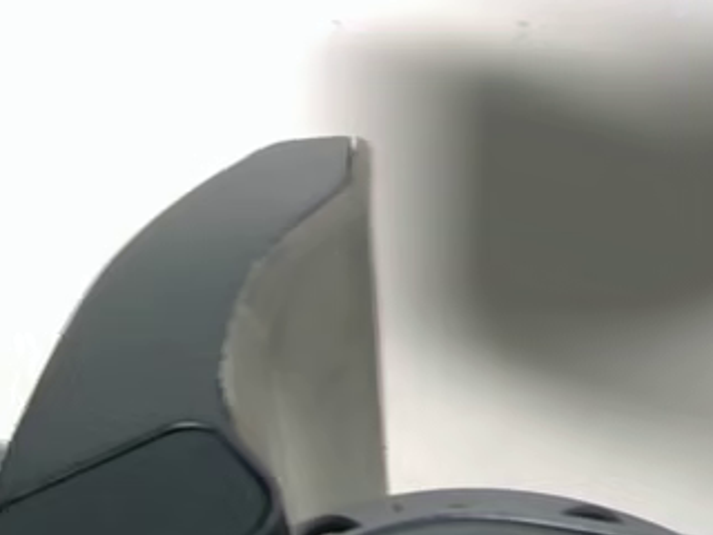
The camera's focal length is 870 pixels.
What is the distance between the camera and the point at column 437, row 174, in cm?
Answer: About 22.8 centimetres
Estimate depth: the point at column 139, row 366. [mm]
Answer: About 80 millimetres
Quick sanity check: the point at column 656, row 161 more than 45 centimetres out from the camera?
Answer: Nope
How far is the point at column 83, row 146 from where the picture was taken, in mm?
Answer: About 242 millimetres
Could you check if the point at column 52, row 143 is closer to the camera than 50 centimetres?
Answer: Yep
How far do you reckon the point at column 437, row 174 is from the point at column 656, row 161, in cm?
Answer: About 5.5 centimetres
